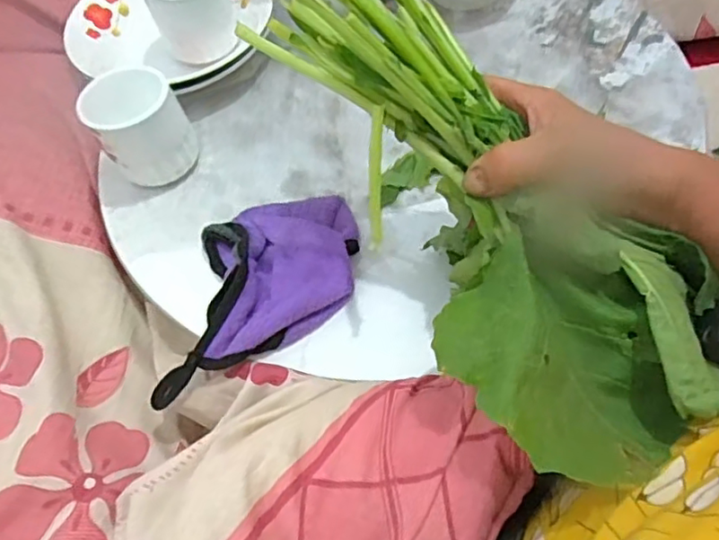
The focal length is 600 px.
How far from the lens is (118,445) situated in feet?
1.331

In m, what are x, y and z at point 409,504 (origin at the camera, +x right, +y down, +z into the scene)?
(0.027, 0.124, 0.308)

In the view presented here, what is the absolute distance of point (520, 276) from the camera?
12.06 inches

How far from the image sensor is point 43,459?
1.216 feet

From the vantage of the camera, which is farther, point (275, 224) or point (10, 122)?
point (10, 122)

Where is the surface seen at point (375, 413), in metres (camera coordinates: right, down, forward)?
(0.010, 0.084, 0.344)

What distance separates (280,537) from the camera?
314 millimetres

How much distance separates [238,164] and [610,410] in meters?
0.342

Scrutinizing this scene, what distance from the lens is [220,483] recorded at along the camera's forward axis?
0.322 m

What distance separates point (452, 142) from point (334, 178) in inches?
6.60

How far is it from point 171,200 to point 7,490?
8.89 inches

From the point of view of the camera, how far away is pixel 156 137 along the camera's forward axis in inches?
18.18

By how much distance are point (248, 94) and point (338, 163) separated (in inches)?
4.83

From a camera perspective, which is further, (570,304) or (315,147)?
(315,147)

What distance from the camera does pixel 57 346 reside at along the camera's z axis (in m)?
0.422

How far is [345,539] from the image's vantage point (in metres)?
0.312

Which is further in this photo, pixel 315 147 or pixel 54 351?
pixel 315 147

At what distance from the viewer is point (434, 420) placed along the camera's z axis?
326 mm

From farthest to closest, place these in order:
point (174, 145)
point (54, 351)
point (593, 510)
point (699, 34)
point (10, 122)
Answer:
point (699, 34) → point (10, 122) → point (174, 145) → point (54, 351) → point (593, 510)

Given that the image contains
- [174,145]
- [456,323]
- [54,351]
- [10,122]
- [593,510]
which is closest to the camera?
[593,510]

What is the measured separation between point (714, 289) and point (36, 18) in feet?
1.897

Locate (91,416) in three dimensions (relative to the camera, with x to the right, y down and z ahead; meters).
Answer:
(-0.179, 0.099, 0.417)

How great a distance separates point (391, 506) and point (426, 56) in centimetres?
24.1
